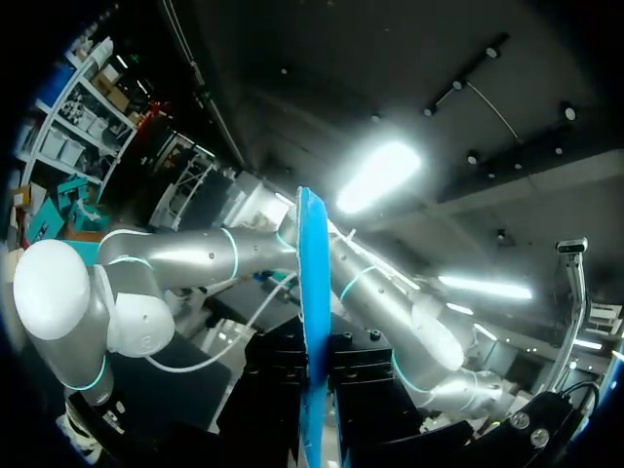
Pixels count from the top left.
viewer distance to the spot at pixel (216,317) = 122.1 cm
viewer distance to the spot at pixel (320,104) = 257.7 cm
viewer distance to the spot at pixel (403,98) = 177.0 cm
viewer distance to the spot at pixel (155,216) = 345.1 cm
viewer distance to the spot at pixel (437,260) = 459.9 cm
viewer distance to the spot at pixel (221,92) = 308.6 cm
